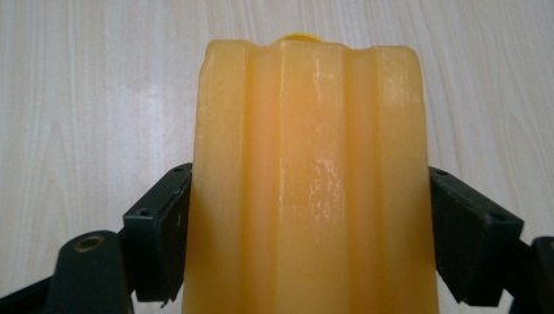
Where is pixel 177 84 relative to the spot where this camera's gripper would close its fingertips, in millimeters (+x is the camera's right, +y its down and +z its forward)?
(-86, -63, 108)

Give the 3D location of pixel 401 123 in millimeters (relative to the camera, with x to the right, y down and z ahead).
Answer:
(36, -9, 81)

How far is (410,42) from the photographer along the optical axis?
0.774ft

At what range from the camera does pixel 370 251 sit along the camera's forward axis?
0.076m

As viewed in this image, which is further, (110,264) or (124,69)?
(124,69)

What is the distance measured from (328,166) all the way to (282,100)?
0.074ft

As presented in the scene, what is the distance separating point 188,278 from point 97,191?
166mm

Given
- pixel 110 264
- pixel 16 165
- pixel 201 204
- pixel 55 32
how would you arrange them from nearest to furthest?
1. pixel 110 264
2. pixel 201 204
3. pixel 16 165
4. pixel 55 32

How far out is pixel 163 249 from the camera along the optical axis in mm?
65

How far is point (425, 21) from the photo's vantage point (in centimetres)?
24.0

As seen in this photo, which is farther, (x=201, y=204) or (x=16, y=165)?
(x=16, y=165)

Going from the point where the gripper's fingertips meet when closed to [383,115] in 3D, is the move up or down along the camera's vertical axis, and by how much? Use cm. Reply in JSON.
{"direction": "up", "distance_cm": 1.8}

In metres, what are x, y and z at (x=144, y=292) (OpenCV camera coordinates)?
(-0.032, 0.032, 0.067)

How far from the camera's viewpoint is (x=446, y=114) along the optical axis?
0.744ft

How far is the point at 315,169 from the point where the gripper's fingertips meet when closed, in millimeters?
35

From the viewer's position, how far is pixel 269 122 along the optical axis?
0.264 feet

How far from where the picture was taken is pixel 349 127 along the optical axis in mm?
81

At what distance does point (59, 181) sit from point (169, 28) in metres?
0.143

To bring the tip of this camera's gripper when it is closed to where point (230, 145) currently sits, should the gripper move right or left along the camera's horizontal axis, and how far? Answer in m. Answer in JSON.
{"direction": "left", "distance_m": 0.022}

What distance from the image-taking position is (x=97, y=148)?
8.23 inches

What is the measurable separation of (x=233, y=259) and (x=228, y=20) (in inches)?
8.34

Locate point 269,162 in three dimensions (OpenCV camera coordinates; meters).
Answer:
(-0.002, 0.002, 0.078)

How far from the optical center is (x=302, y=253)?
0.074 metres

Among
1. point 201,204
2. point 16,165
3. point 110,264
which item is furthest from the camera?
point 16,165

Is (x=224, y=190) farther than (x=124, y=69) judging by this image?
No

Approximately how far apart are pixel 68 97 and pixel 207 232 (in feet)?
0.681

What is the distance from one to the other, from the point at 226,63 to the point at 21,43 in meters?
0.238
